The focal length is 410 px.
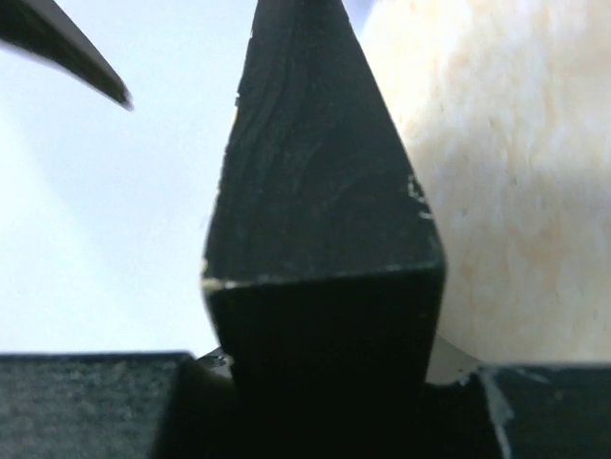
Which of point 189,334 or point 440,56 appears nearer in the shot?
point 440,56

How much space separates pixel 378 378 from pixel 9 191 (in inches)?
29.12

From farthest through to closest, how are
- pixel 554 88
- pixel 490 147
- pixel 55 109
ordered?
1. pixel 55 109
2. pixel 490 147
3. pixel 554 88

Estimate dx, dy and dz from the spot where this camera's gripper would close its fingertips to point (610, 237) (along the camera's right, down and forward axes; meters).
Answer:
(0.180, -0.014, 0.095)

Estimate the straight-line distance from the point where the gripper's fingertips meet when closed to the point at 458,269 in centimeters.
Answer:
24.7

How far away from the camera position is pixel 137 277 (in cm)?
71.2

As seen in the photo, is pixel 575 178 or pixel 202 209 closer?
pixel 575 178

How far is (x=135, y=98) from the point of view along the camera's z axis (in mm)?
670

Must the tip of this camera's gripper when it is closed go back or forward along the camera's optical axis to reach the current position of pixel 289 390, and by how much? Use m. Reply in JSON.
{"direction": "back", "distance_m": 0.093}

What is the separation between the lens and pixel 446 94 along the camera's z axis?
17.59 inches

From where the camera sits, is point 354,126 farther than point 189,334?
No

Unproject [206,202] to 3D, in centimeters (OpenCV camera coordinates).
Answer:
(-16.8, -4.7, 72.7)

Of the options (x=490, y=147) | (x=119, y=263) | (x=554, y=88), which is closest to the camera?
(x=554, y=88)

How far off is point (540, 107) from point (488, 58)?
0.342ft

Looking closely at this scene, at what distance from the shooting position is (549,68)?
32.2 centimetres

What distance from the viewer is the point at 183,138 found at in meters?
0.700

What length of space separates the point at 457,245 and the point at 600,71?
6.83 inches

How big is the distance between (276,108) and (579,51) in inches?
13.33

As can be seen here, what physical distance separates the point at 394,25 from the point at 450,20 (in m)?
0.153

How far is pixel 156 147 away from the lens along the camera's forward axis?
69.0cm

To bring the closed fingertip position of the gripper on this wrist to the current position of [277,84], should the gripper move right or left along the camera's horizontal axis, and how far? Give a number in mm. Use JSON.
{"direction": "left", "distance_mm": 18}

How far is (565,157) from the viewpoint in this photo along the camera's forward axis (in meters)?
0.287

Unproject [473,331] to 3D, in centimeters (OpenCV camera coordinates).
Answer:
(13.8, 8.3, 32.7)

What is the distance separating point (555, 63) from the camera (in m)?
0.317

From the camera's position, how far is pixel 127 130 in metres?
0.674

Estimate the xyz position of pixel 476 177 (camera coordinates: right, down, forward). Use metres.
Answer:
(0.158, -0.048, 0.368)

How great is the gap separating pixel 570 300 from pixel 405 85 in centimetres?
37.0
